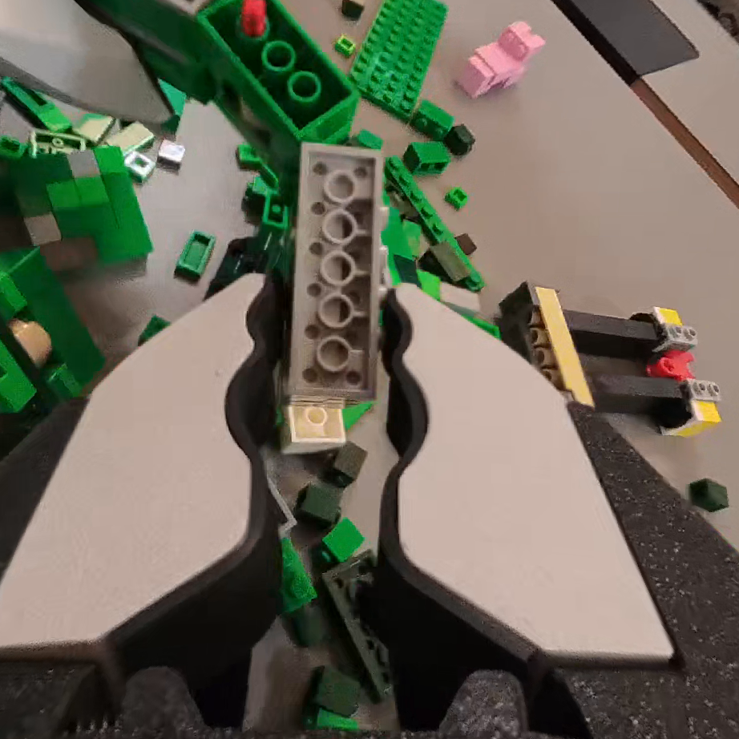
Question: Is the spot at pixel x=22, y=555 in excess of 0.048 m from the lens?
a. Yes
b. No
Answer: a

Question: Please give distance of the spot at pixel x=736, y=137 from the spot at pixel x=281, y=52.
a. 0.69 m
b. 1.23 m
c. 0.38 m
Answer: c

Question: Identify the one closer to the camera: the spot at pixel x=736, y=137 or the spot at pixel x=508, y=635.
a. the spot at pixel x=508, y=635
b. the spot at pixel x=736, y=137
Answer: a

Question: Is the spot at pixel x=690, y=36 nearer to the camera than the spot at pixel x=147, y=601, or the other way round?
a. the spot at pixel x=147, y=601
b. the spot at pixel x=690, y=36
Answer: a

